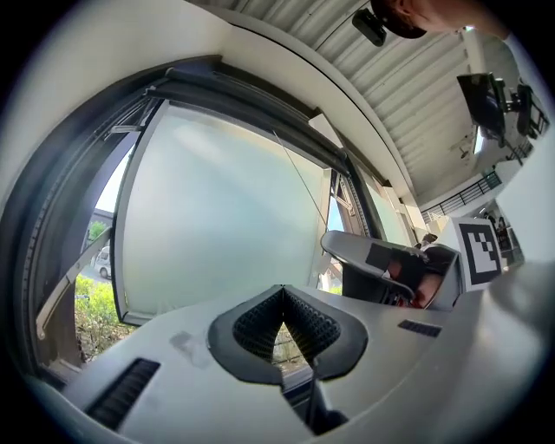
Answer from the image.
Say which is nearer to the lens: the screen located at <217, 217> or the point at <293, 193>. Use a full sentence.

Weighing the screen located at <217, 217> against the point at <293, 193> for camera distance, the nearer is the screen located at <217, 217>.

I'm wondering how far the screen located at <217, 217> is from the point at <293, 193>. (Unit: meters) Use a full sentence.

The 3D distance between the point at <293, 193> and the screen located at <217, 217> comes to 0.335 meters.

Checking: how far is the point at <281, 118> from my camera right now? (Unit: meters) Use a full sentence.

The camera depth at the point at <281, 118> is 0.423 meters.

